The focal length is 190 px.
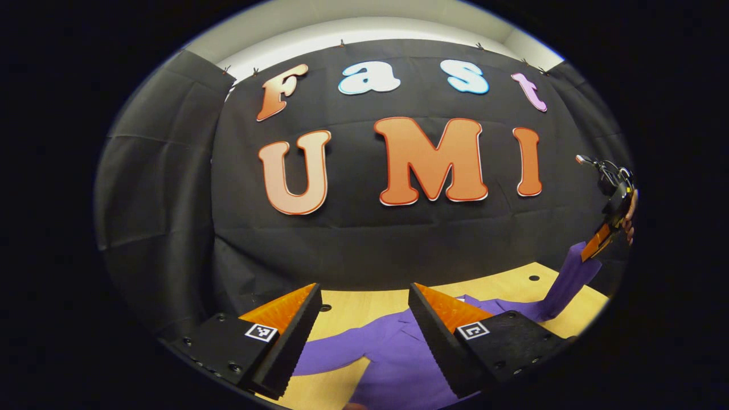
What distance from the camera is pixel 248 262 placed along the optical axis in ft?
1.67

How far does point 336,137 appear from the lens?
425 mm
